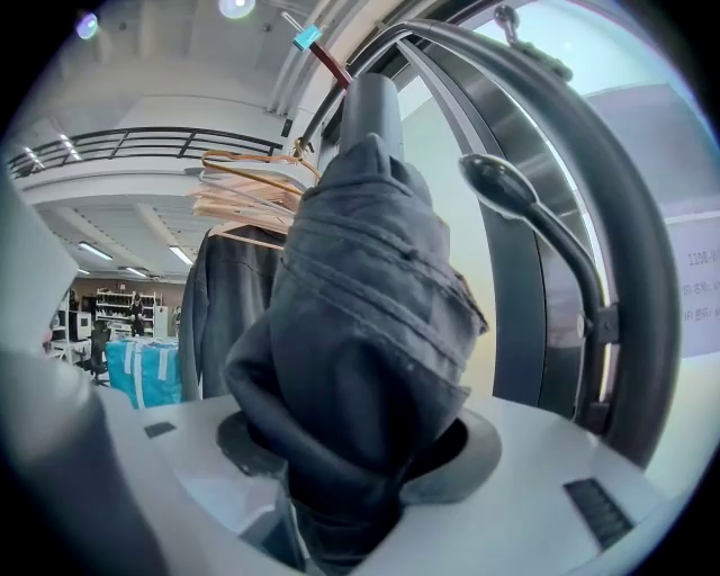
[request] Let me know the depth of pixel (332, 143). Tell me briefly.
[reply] Measured from the camera, pixel (332, 143) is 1122 millimetres away.
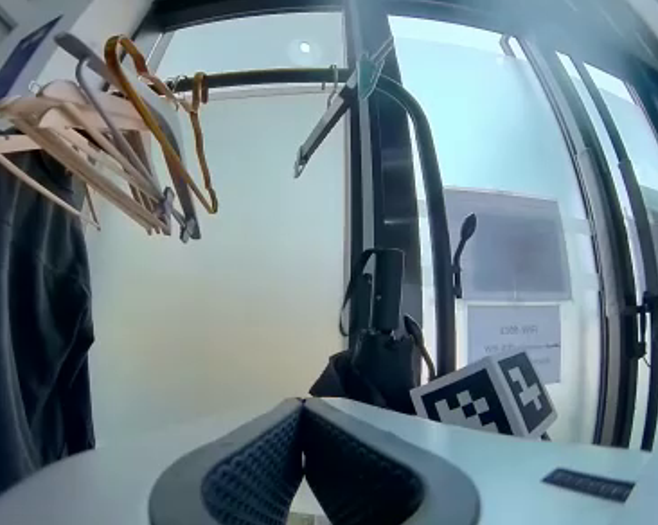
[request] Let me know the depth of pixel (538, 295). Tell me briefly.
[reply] Measured from the camera, pixel (538, 295) is 633 millimetres away.
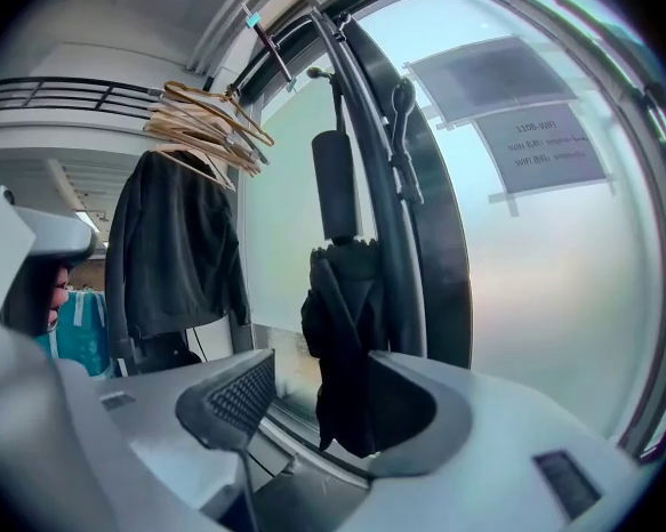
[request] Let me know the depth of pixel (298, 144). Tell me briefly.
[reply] Measured from the camera, pixel (298, 144) is 654 millimetres away.
